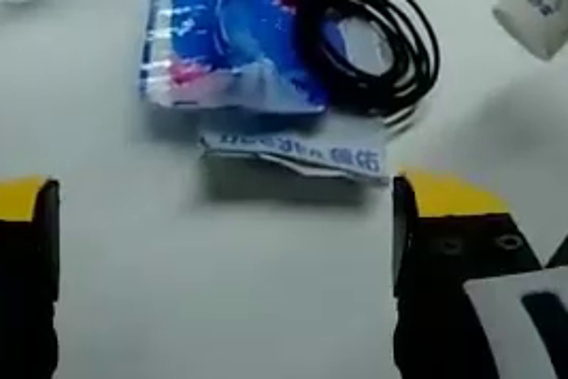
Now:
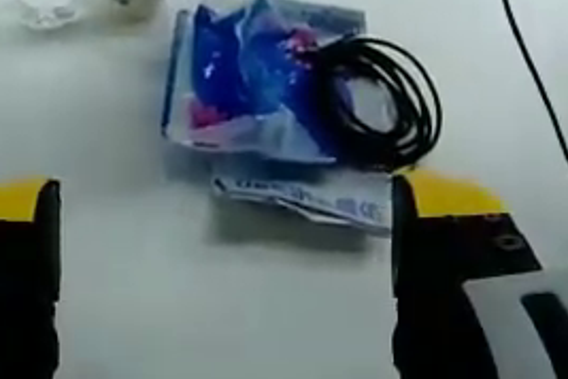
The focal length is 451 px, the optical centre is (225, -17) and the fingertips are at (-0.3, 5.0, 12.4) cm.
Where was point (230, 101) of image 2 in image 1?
[211, 54]
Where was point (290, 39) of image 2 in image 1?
out of view
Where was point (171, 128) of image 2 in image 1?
[150, 88]
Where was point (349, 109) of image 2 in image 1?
[340, 53]
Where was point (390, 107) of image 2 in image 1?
[384, 48]
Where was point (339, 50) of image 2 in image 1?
out of view
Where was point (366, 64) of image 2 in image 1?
[357, 5]
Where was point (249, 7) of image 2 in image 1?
out of view
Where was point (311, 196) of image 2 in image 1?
[302, 148]
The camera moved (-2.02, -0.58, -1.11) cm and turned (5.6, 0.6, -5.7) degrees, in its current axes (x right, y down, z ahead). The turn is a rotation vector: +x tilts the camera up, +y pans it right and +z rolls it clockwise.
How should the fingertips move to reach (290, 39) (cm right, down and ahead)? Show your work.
Match in image 1: out of view, so can't triangulate
Depth by eye: about 34.6 cm
Right of the camera = (x - centre x) * depth / focal length = (290 - 225) * 34.6 / 451 = 5.0 cm
Down from the camera = (y - centre y) * depth / focal length = (39 - (-17)) * 34.6 / 451 = 4.3 cm
From the fingertips = (right, down, depth) - fingertips = (5.0, 4.3, 34.6) - (-0.3, 5.0, 12.4) = (5.3, -0.7, 22.2) cm
Would closing now pinch that exact spot? no
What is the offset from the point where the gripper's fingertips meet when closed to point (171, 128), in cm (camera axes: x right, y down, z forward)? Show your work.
Match in image 1: (150, 88)
Lens distortion: small
Without the rotation = (150, 88) rotated by (-5.6, -0.6, 5.7) degrees = (130, 127)
Parallax in x = 130 - 171 = -41 px
Pixels from centre = 130 - 225 = -95 px
Depth = (focal length * move right - pixels from centre * move ahead) / parallax = (451 * (-2.02) - (-95) * (-1.11)) / (-41) = (-911.02 - 105.45) / (-41) = -1016.47 / (-41) = 24.8 cm
Right of the camera: about -3.1 cm
Down from the camera: about 8.3 cm
From the fingertips = (right, down, depth) - fingertips = (-3.1, 8.3, 24.8) - (-0.3, 5.0, 12.4) = (-2.8, 3.3, 12.4) cm
Would closing now pinch that exact spot? no
